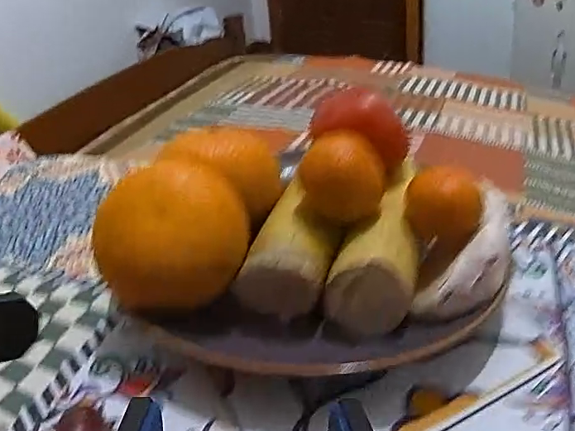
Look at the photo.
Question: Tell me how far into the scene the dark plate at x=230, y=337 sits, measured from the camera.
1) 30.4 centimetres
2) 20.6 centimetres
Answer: 2) 20.6 centimetres

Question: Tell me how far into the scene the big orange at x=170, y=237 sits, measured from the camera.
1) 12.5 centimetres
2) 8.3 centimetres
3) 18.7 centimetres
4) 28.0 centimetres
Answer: 3) 18.7 centimetres

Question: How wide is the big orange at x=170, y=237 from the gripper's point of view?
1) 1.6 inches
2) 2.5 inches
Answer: 2) 2.5 inches

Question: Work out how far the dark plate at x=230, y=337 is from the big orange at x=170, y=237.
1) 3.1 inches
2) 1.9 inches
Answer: 2) 1.9 inches

